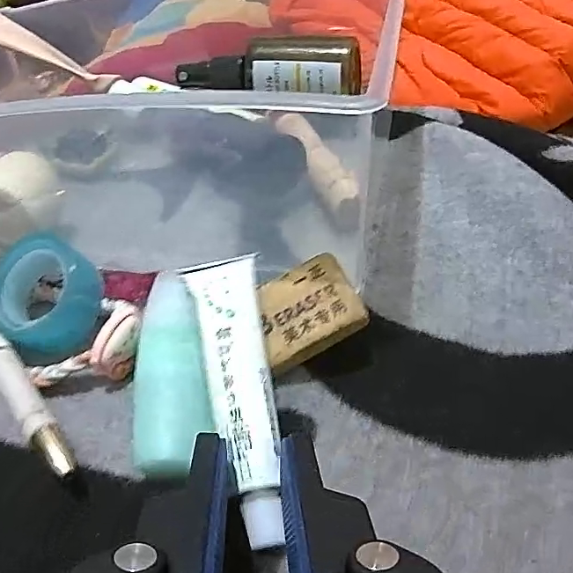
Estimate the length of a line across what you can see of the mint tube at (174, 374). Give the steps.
Physical span ≈ 2.1 cm
Edge pixels: (133, 374), (206, 374)
Span in pixels = 206 − 133 = 73 px
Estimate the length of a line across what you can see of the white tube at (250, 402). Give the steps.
Physical span ≈ 1.6 cm
Edge pixels: (212, 412), (273, 397)
Span in pixels = √((273 − 212)² + (412 − 397)²) = 63 px
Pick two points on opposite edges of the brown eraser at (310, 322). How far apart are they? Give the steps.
Physical span ≈ 2.5 cm
Edge pixels: (284, 274), (325, 349)
Span in pixels = √((325 − 284)² + (349 − 274)²) = 85 px
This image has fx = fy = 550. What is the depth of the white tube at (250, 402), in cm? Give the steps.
Distance = focal length × physical span / span in pixels = 550 × 1.6 / 63 = 14.0 cm
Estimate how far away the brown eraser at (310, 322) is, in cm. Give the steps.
Distance = focal length × physical span / span in pixels = 550 × 2.5 / 85 = 16.2 cm
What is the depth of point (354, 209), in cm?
14.9
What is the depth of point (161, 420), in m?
0.137
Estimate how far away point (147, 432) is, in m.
0.136
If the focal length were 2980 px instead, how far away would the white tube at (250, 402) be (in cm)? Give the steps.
Distance = focal length × physical span / span in pixels = 2980 × 1.6 / 63 = 75.7 cm
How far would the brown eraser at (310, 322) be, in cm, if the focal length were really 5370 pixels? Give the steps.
Distance = focal length × physical span / span in pixels = 5370 × 2.5 / 85 = 157.9 cm
